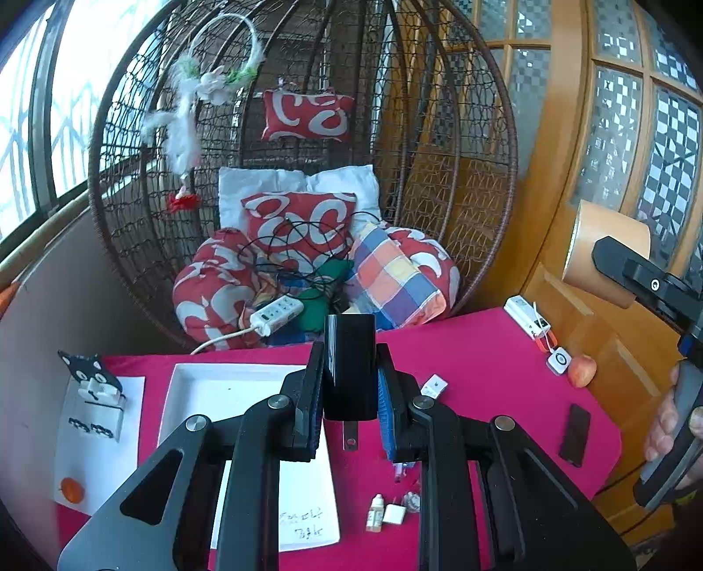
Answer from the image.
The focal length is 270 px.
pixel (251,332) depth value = 51.9 cm
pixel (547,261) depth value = 60.3 cm
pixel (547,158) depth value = 51.1 cm
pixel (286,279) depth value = 77.2 cm
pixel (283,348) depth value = 50.8 cm
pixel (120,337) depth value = 51.1 cm
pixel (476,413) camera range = 42.7 cm
